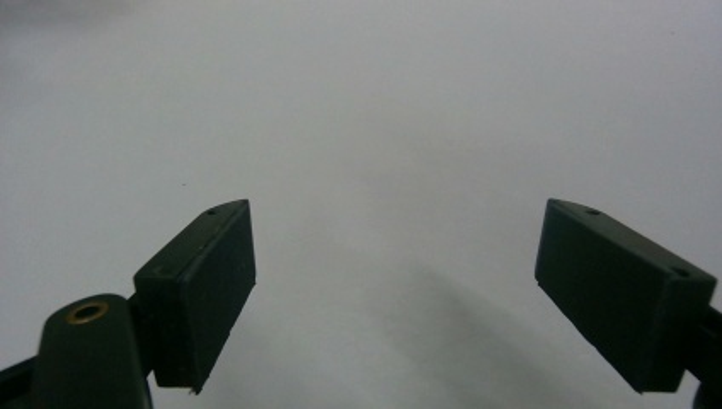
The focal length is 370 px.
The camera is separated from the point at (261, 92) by 0.21 m.
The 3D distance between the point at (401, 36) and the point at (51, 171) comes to 0.21 m.
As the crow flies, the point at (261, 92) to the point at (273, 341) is 0.14 m.
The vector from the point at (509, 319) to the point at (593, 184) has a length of 0.07 m.
